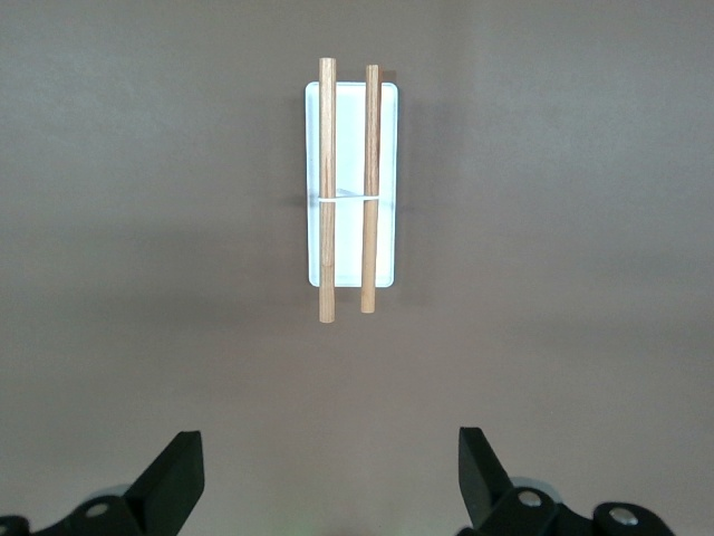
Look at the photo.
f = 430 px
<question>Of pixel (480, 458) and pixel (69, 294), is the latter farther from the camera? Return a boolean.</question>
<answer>true</answer>
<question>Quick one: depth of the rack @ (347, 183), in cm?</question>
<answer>51.3 centimeters</answer>
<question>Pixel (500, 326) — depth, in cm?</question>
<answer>56.1 centimeters</answer>
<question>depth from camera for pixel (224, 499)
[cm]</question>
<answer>62.6 centimeters</answer>
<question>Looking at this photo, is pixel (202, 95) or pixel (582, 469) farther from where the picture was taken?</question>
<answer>pixel (582, 469)</answer>
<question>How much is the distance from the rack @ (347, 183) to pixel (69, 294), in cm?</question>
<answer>38.3 centimeters</answer>
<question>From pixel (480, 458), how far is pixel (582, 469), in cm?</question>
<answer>60.9 centimeters</answer>
